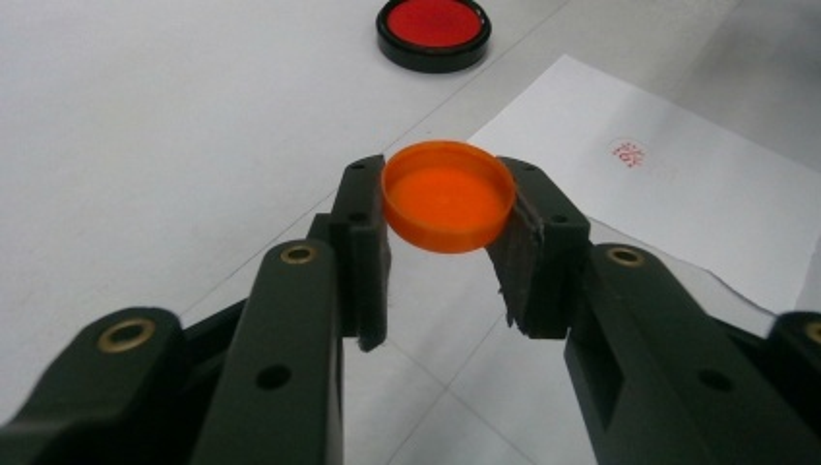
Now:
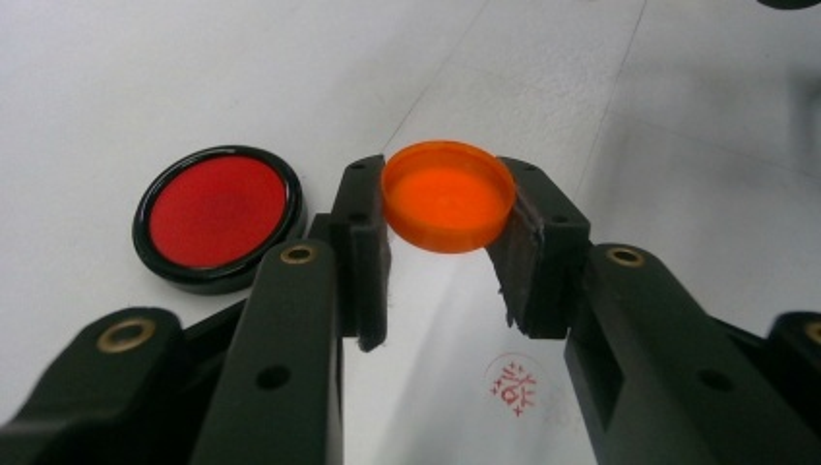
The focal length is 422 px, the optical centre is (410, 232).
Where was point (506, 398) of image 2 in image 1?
[622, 159]
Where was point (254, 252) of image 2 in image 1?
[459, 46]
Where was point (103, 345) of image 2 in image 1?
on the gripper
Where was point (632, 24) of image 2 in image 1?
out of view
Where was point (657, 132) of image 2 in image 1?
[763, 46]
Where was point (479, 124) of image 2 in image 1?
[618, 19]
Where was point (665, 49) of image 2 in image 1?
out of view
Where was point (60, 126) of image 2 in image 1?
out of view
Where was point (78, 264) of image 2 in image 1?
[331, 42]
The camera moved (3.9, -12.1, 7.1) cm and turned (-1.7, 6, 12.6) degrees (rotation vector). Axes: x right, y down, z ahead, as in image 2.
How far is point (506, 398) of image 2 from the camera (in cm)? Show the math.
Same point in image 1: (622, 159)
Lens distortion: small
Without the rotation = (622, 159) rotated by (1.7, -6, -12.6) degrees = (550, 111)
Shift in y = 111 - 398 = -287 px
Pixels from centre = 111 - 232 = -121 px
Depth = (focal length * move down - pixels from centre * move ahead) / shift = (422 * (-12.1) - (-121) * 7.1) / (-287) = (-5106.2 - (-859.1)) / (-287) = -4247.1 / (-287) = 14.8 cm
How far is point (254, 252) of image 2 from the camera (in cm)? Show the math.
Same point in image 1: (459, 46)
Lens distortion: small
Without the rotation = (459, 46) rotated by (1.7, -6, -12.6) degrees = (372, 30)
Shift in y = 30 - 252 = -222 px
Pixels from centre = 30 - 232 = -202 px
Depth = (focal length * move down - pixels from centre * move ahead) / shift = (422 * (-12.1) - (-202) * 7.1) / (-222) = (-5106.2 - (-1434.2)) / (-222) = -3672 / (-222) = 16.5 cm
